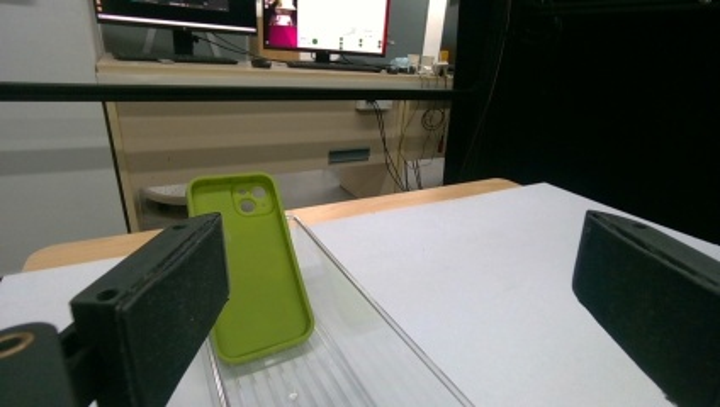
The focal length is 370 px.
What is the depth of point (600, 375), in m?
0.280
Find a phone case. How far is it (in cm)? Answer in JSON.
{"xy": [265, 323], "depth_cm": 27.9}
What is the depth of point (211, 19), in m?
1.506
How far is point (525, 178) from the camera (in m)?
1.487
